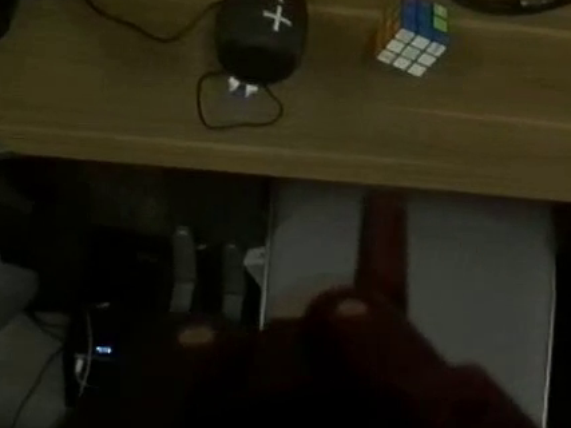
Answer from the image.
Question: Depth estimate for pixel column 66, row 246, please.
Answer: Roughly 2.882 m

Question: Depth estimate for pixel column 547, row 50, please.
Answer: Roughly 1.085 m

Question: Depth estimate for pixel column 207, row 189, please.
Answer: Roughly 2.766 m

Question: Depth estimate for pixel column 343, row 72, please.
Answer: Roughly 1.161 m

Question: Depth estimate for pixel column 177, row 217, please.
Answer: Roughly 2.897 m

Question: Depth estimate for pixel column 429, row 60, please.
Answer: Roughly 1.047 m

Question: How far is pixel column 429, row 60 to pixel column 436, row 4?
Answer: Roughly 0.062 m

